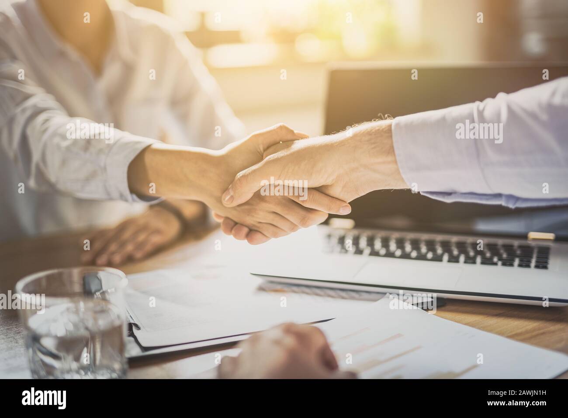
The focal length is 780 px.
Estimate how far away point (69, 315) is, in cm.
61.1
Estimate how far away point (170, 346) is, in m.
0.66
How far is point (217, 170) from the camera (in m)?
0.90
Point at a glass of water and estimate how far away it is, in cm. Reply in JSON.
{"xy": [74, 322], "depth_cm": 60.9}
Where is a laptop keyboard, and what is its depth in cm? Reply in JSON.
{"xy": [439, 249], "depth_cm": 83.9}
